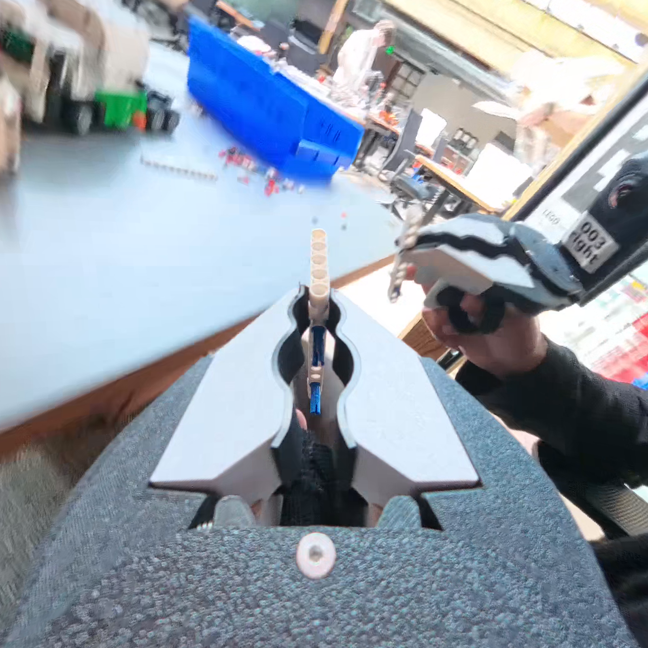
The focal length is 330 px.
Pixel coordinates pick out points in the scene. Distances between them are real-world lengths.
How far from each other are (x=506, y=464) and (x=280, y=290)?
24.6 centimetres

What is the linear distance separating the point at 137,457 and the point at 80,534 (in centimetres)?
1.5

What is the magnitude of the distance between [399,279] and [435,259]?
1.28 inches

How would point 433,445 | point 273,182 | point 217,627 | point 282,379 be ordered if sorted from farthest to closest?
point 273,182 > point 282,379 > point 433,445 > point 217,627

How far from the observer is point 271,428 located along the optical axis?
0.074 meters

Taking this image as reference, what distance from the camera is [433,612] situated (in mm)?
44

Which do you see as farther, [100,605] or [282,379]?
[282,379]

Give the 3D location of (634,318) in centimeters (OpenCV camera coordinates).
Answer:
(308.7, -5.4, 328.1)

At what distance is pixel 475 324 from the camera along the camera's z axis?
25.3 centimetres

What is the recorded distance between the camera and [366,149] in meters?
4.858

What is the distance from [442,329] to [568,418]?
173 millimetres

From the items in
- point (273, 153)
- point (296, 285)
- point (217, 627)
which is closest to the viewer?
point (217, 627)

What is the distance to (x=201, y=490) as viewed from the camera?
6.2 cm

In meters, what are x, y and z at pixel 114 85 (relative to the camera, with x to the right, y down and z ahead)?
(-0.198, -0.225, 0.310)

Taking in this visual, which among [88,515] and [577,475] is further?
[577,475]

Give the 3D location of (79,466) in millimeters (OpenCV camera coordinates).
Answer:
(-565, 328, 741)

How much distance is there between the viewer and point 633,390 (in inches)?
14.18

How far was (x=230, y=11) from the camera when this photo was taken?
4.353m

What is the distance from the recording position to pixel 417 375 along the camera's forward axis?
0.090m

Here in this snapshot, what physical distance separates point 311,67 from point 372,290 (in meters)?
3.195

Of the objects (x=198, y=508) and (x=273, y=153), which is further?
(x=273, y=153)

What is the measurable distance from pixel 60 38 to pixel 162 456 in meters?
0.353

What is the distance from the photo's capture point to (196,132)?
48.4 cm
